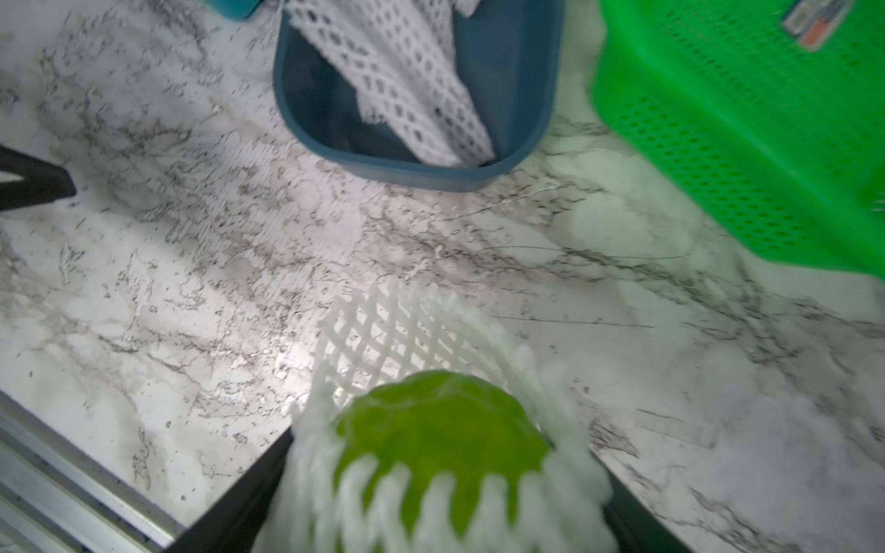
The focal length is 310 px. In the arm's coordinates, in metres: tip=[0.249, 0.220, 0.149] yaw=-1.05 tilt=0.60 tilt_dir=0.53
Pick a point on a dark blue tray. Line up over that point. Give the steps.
Dark blue tray: at (508, 39)
Where the gripper would land: (434, 368)
Gap right in the picture ≈ 0.058 m
Gap up in the picture ≈ 0.239 m
Picture right, in the arm's axes = (cos(yaw), sin(yaw)) = (cos(-1.05), sin(-1.05)) = (0.498, -0.867)
Picture up, in the arm's axes = (-sin(yaw), cos(yaw)) = (0.867, 0.498)
Move = gap right × picture right + gap up × picture up = 0.058 × (0.498, -0.867) + 0.239 × (0.867, 0.498) = (0.236, 0.069) m
Target = tip + move = (0.249, 0.220) + (0.236, 0.069) = (0.485, 0.289) m
Length of the move = √(0.236² + 0.069²) = 0.246 m
Lined up to begin with (within 0.02 m)? 0.246 ≥ 0.02, so no
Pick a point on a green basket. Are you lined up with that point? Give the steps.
Green basket: at (797, 192)
Where the gripper would land: (434, 368)
Gap right in the picture ≈ 0.171 m
Gap up in the picture ≈ 0.092 m
Picture right, in the arm's axes = (cos(yaw), sin(yaw)) = (cos(-1.05), sin(-1.05)) = (0.498, -0.867)
Picture up, in the arm's axes = (-sin(yaw), cos(yaw)) = (0.867, 0.498)
Move = gap right × picture right + gap up × picture up = 0.171 × (0.498, -0.867) + 0.092 × (0.867, 0.498) = (0.165, -0.102) m
Target = tip + move = (0.249, 0.220) + (0.165, -0.102) = (0.414, 0.118) m
Length of the move = √(0.165² + (-0.102)²) = 0.194 m
Lined up (within 0.02 m)? 0.194 ≥ 0.02, so no
